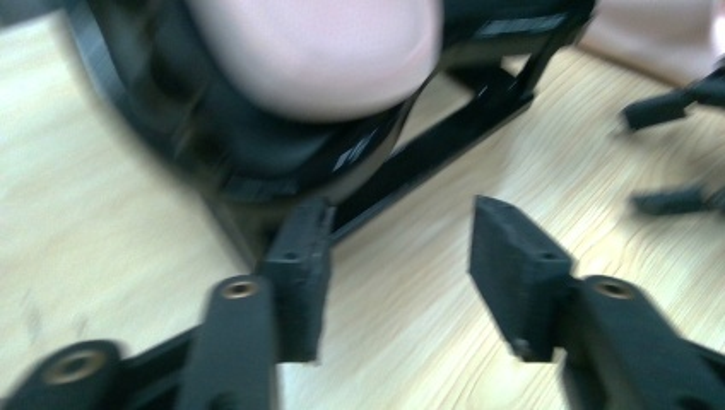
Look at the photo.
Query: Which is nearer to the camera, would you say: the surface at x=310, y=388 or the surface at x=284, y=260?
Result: The surface at x=284, y=260.
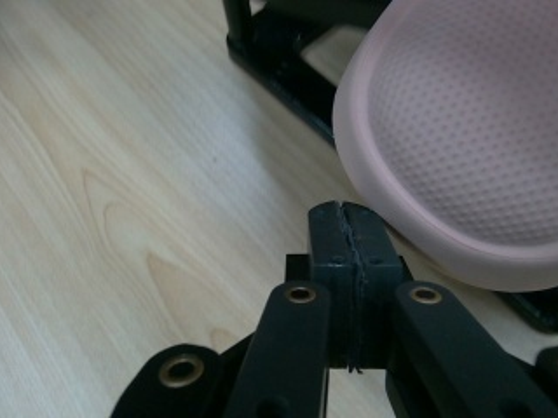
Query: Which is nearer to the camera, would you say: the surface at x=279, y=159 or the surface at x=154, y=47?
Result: The surface at x=279, y=159.
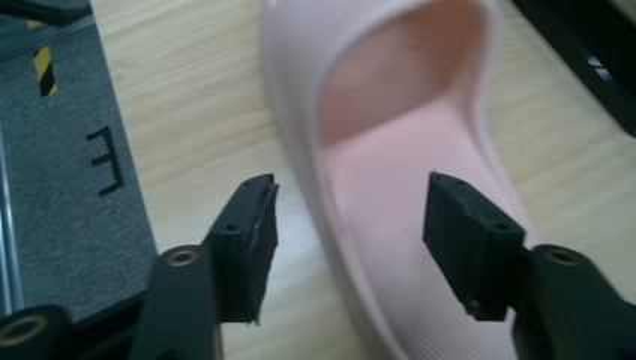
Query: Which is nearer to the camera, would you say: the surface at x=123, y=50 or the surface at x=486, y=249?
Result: The surface at x=486, y=249.
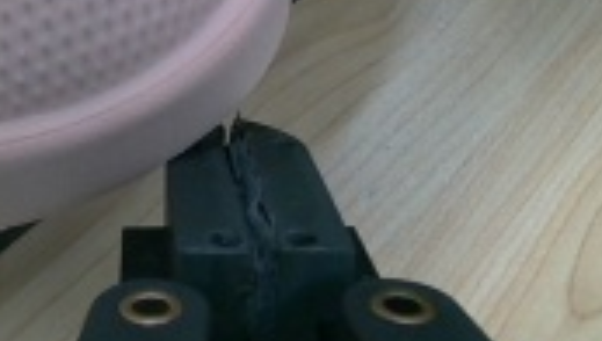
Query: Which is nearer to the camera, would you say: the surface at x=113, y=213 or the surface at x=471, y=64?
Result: The surface at x=113, y=213.
